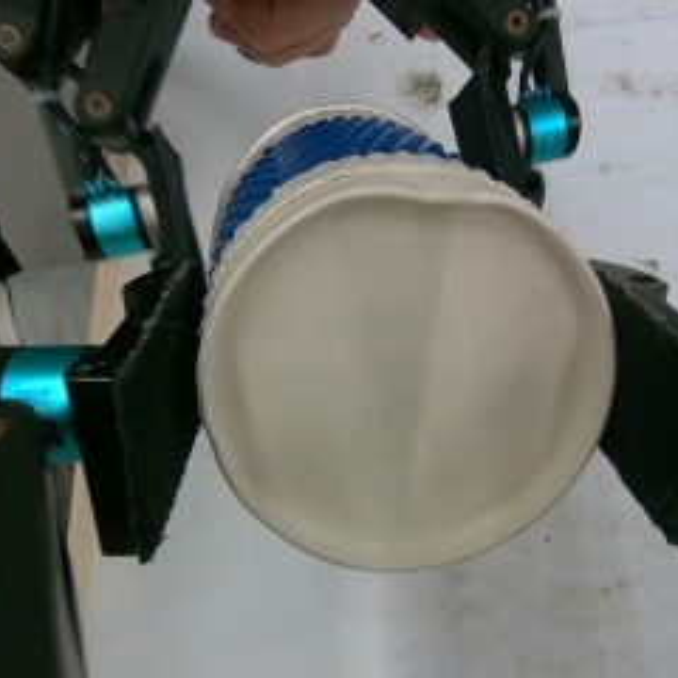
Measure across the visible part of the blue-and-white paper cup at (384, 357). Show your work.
Actual size ≈ 5.8 cm
Edges: (274, 527), (497, 184)
Size in the image = √((497 - 274)² + (527 - 184)²) = 409 px
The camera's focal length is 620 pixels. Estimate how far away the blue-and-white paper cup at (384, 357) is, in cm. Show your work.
Depth = focal length × actual size / size in the image = 620 × 5.8 / 409 = 8.8 cm
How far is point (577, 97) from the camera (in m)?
0.339
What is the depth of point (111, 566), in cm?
24.2
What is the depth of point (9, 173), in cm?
112.0
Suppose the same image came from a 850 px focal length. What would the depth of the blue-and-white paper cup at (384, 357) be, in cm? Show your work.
Depth = focal length × actual size / size in the image = 850 × 5.8 / 409 = 12.1 cm
